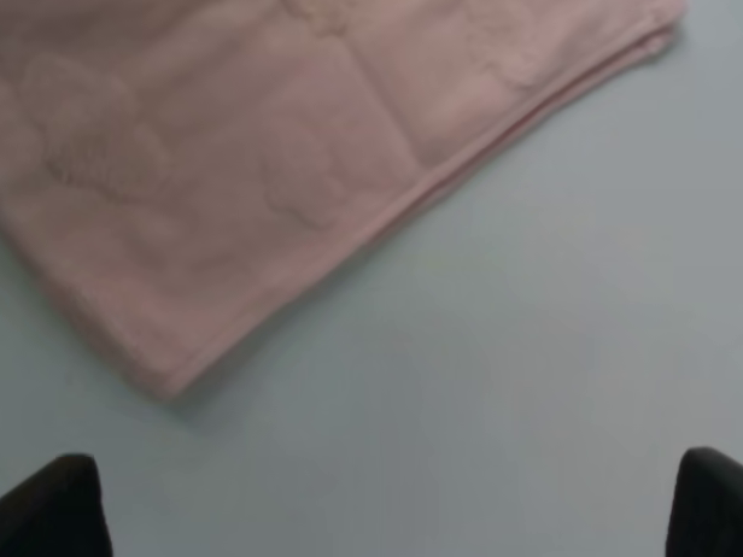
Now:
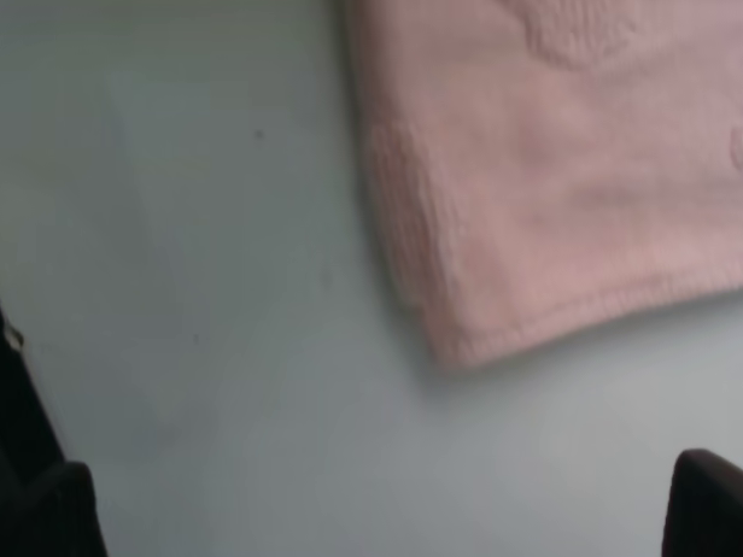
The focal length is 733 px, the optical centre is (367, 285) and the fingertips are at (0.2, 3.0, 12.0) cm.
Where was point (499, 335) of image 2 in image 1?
[182, 368]
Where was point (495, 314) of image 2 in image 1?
[172, 356]
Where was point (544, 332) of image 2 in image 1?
[211, 354]
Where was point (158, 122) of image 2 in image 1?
out of view
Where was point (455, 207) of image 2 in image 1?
[110, 306]
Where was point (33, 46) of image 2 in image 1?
out of view
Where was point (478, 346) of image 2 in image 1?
[172, 380]
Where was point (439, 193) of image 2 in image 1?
[94, 301]
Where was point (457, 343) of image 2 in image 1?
[160, 384]
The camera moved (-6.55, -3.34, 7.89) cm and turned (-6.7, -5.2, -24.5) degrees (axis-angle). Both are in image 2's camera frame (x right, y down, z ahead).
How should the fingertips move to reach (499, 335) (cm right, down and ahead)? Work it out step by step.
In image 1: (182, 368)
Lens distortion: small
With the camera's turn undone = (182, 368) rotated by (6.7, 5.2, 24.5) degrees = (250, 215)
Shift in x = 250 − 499 = -249 px
Pixels from centre = 250 − 367 = -117 px
Depth = (focal length × move right − pixels from centre × move ahead) ÷ shift = (733 × (-6.55) − (-117) × 7.89) ÷ (-249) = (-4801.15 − (-923.13)) ÷ (-249) = -3878.02 ÷ (-249) = 15.6 cm
Right of the camera = (x − centre x) × depth ÷ focal length = (499 − 367) × 15.6 ÷ 733 = 2.8 cm
Down from the camera = (y − centre y) × depth ÷ focal length = (335 − 285) × 15.6 ÷ 733 = 1.1 cm
From the fingertips = (right, down, depth) − fingertips = (2.8, 1.1, 15.6) − (0.2, 3.0, 12.0) = (2.6, -1.9, 3.6) cm
Is that point where the fingertips would close? no
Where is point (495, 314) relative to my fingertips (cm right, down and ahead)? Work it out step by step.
In image 1: (172, 356)
Lens distortion: small
With the camera's turn undone = (172, 356) rotated by (6.7, 5.2, 24.5) degrees = (246, 200)
Shift in x = 246 − 495 = -249 px
Pixels from centre = 246 − 367 = -121 px
Depth = (focal length × move right − pixels from centre × move ahead) ÷ shift = (733 × (-6.55) − (-121) × 7.89) ÷ (-249) = (-4801.15 − (-954.69)) ÷ (-249) = -3846.46 ÷ (-249) = 15.4 cm
Right of the camera = (x − centre x) × depth ÷ focal length = (495 − 367) × 15.4 ÷ 733 = 2.7 cm
Down from the camera = (y − centre y) × depth ÷ focal length = (314 − 285) × 15.4 ÷ 733 = 0.6 cm
From the fingertips = (right, down, depth) − fingertips = (2.7, 0.6, 15.4) − (0.2, 3.0, 12.0) = (2.5, -2.4, 3.4) cm
Is that point where the fingertips would close? no
